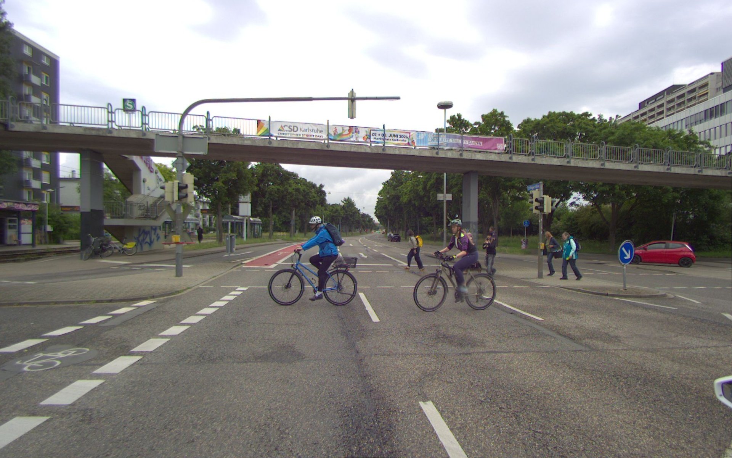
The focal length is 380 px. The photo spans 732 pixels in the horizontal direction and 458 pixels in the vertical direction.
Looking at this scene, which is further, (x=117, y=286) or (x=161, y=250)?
(x=161, y=250)

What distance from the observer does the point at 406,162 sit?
20601 mm

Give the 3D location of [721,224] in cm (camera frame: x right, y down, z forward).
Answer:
(3288, -67, 3502)

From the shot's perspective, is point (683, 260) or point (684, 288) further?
point (683, 260)

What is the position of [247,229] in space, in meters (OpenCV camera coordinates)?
(-15.36, -0.28, 47.55)

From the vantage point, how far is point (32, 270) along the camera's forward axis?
1336cm

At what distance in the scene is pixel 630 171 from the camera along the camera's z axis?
888 inches

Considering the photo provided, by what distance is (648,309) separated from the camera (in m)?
7.61

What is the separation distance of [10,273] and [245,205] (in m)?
29.3

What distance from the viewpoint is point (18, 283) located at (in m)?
9.06

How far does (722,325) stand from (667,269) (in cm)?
1370

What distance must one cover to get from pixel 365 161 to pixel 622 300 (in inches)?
557

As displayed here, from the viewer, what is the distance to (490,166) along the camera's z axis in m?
21.4

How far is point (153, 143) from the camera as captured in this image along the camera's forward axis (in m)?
11.6

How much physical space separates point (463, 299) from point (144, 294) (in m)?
6.68

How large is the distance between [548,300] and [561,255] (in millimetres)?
5813

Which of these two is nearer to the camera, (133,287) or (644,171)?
(133,287)

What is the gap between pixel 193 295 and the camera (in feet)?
26.8

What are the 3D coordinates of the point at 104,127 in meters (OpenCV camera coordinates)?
(-11.94, -4.53, 16.94)

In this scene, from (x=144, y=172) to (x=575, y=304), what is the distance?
83.7ft

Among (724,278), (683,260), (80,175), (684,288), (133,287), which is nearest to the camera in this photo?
(133,287)

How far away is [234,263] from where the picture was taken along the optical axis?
14842 millimetres

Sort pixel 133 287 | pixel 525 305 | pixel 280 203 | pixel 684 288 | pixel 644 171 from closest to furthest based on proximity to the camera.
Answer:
pixel 525 305 → pixel 133 287 → pixel 684 288 → pixel 644 171 → pixel 280 203
